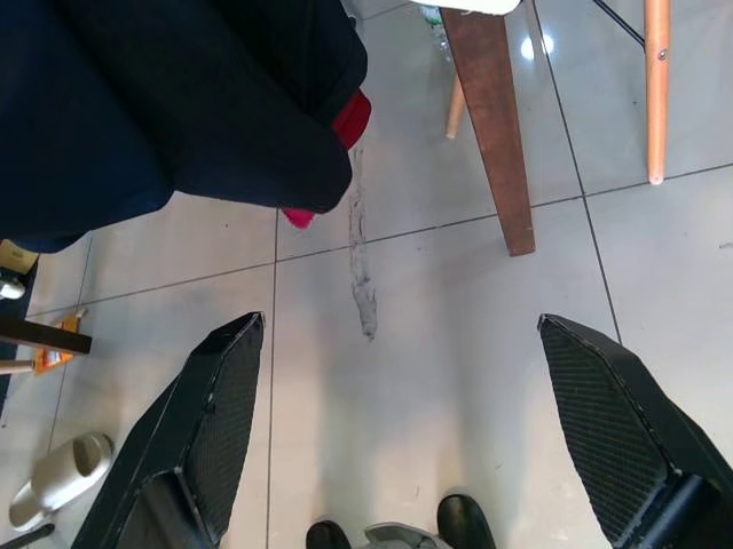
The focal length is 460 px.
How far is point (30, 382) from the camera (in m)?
1.10
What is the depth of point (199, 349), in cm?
9.2
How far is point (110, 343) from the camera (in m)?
1.04
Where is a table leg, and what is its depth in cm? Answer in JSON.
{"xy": [477, 34], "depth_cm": 30.8}
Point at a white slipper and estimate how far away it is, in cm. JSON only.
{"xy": [77, 463], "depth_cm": 90.7}
